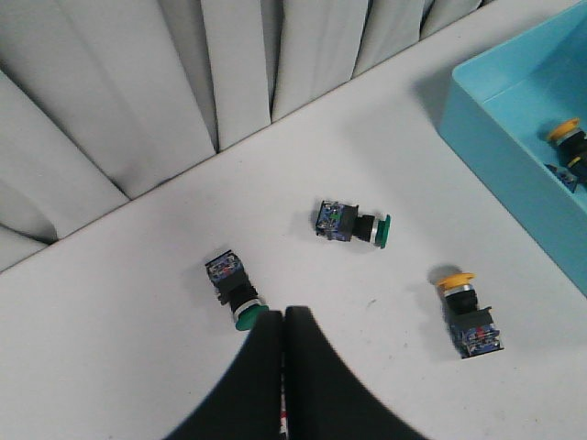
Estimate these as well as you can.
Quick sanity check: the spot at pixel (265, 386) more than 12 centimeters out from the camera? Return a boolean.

false

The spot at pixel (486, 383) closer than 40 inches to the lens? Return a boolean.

true

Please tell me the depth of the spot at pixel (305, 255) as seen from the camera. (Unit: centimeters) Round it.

49 centimeters

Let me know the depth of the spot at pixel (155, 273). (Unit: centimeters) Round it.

48 centimeters

